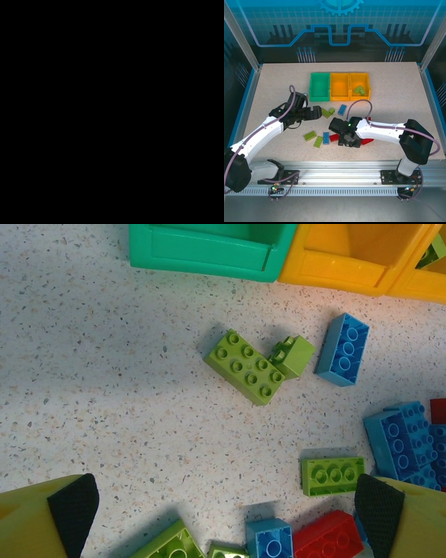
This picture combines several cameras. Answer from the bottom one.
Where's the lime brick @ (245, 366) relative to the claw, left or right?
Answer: right
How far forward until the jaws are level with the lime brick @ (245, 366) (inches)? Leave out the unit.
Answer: 5.5
